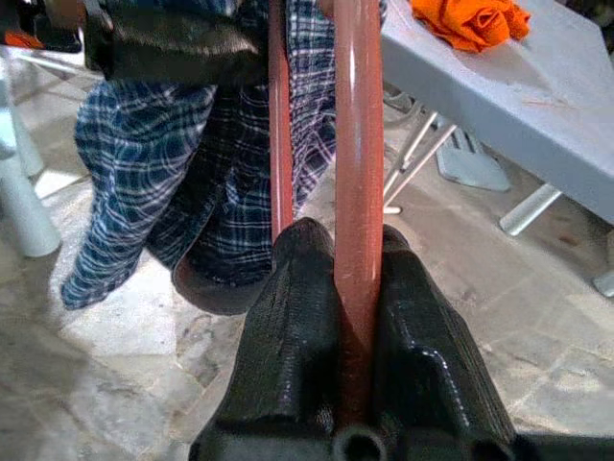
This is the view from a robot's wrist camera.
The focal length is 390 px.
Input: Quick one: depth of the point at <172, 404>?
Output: About 0.792 meters
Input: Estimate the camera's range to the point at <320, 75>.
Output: About 0.156 meters
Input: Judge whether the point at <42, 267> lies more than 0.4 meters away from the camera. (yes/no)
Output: Yes
